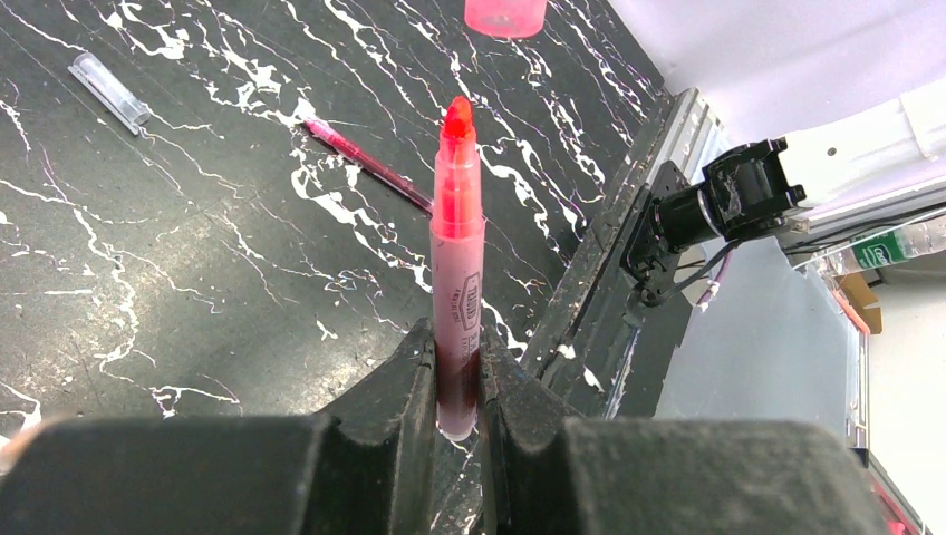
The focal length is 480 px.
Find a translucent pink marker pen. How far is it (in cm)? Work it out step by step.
Position in the image: (457, 269)
Endpoints: (432, 269), (482, 267)
Size in pixels = sqrt((482 - 432)**2 + (269 - 267)**2) = 50 px
True size ~ 1.0 cm
Distance from the camera = focal length * true size / size in pixels = 480 * 1.0 / 50 = 9.6 cm
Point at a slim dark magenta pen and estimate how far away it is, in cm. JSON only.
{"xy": [369, 167], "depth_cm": 34.3}
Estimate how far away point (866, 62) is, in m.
0.595
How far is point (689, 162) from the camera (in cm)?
64.6
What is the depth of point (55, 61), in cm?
25.1
